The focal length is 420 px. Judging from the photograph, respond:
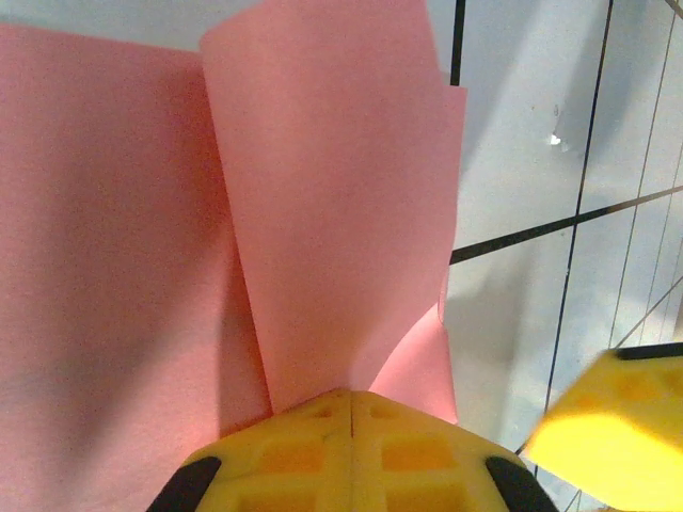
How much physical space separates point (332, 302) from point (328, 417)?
2.2 centimetres

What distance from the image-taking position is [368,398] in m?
0.09

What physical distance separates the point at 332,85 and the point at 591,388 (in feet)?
0.34

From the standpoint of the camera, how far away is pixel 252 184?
0.218ft

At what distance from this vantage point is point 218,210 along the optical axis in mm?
65

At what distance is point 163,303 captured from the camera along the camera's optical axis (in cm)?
6.1

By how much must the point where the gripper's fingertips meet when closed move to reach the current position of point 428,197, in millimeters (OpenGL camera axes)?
(19, 48, -5)

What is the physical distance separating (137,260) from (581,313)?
213mm

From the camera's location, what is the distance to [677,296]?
437mm

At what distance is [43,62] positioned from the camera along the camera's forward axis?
0.05 meters

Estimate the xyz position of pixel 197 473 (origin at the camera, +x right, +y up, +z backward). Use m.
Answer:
(-0.020, -0.031, -0.060)

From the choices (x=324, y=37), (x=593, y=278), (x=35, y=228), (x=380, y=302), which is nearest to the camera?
(x=35, y=228)

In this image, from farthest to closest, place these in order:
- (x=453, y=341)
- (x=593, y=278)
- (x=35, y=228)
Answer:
(x=593, y=278) → (x=453, y=341) → (x=35, y=228)

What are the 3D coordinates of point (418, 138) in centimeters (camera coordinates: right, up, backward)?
(1.7, 2.6, -9.2)

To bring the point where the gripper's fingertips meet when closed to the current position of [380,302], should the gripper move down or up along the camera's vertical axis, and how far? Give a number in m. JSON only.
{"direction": "up", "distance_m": 0.024}

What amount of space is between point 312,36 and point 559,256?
0.14 m

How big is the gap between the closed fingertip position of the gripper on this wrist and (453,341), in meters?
0.04

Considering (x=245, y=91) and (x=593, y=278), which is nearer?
(x=245, y=91)

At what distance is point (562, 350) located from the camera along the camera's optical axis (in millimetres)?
199

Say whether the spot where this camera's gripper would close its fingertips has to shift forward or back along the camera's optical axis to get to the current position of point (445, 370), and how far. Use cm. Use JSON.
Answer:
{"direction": "forward", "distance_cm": 2.4}

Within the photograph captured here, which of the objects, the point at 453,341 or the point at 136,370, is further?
the point at 453,341

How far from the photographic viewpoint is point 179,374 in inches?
2.58

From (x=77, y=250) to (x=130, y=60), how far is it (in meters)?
0.03

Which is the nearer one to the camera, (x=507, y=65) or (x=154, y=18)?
(x=154, y=18)

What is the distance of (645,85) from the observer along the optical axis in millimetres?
207

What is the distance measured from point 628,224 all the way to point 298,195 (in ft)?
0.78

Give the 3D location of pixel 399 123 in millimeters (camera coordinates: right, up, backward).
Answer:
(12, 28, -87)
